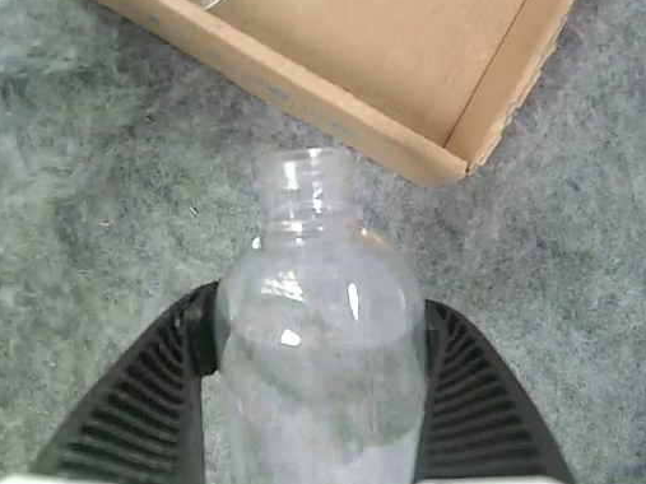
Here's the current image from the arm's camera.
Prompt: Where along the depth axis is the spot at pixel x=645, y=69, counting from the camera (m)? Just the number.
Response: 0.226

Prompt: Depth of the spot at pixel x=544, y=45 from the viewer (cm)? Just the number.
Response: 18.3

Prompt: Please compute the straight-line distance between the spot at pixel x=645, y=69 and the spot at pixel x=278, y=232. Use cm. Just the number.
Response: 18.8

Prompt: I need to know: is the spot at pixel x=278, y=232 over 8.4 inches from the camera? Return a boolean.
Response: false

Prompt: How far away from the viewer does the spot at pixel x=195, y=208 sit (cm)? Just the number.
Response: 21.3

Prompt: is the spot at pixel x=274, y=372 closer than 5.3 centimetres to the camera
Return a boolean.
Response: false

